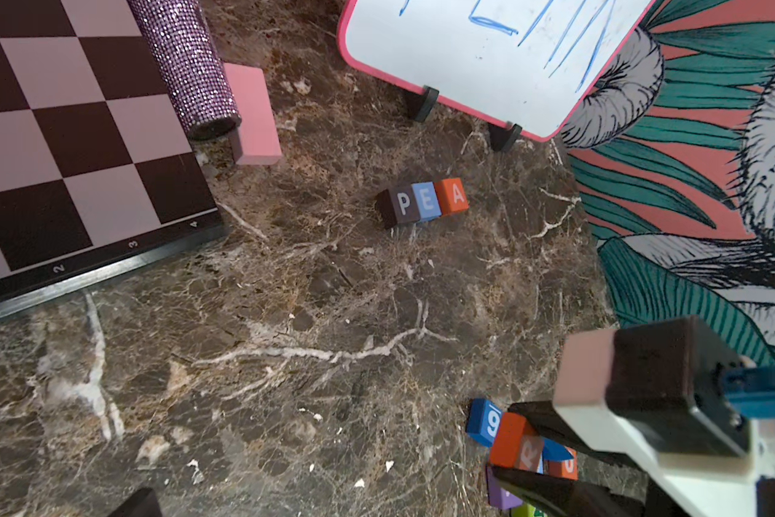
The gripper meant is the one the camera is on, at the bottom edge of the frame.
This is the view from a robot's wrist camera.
To aim at the pink-edged whiteboard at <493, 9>, where should the TCP go, across and up or down in inches? Tell me briefly.
Adjust 4.5 in to the right and 4.6 in up.
Looking at this frame, how far are the fingertips from the glittery purple cylinder at <182, 45> in inches? Tell me briefly.
Looks like 9.4 in.
For alignment with the pink block at <255, 137>, how should the TCP move sideways and vertically in the tool frame in inches? Tell me briefly.
2.7 in to the left and 1.6 in up.
Teleop check — nudging the hand 5 in forward, would it still be short of the pink block at <255, 137>? Write 1 for yes and 0 for no.
1
How far does the arm still need to advance before the fingertips are even with the pink-edged whiteboard in inches? Tell me briefly.
13.8 in in the pointing direction.
